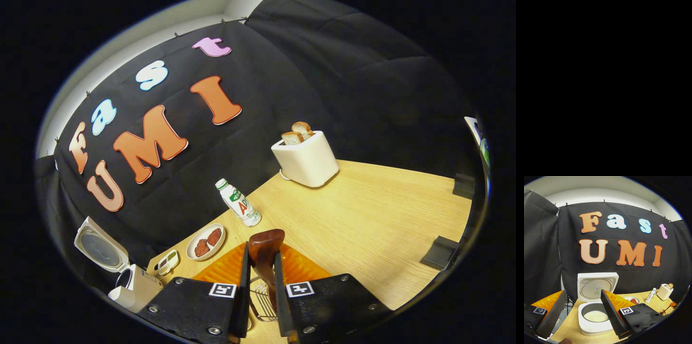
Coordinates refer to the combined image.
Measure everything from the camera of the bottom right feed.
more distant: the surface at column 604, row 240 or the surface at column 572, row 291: the surface at column 572, row 291
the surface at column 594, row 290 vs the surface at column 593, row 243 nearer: the surface at column 594, row 290
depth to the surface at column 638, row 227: 76.8 cm
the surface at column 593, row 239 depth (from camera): 77.3 cm
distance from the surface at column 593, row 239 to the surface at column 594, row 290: 59.0 cm
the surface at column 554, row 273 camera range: 67.4 cm
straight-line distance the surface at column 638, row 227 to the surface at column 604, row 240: 46.6 cm
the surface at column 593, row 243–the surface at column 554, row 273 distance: 60.3 cm
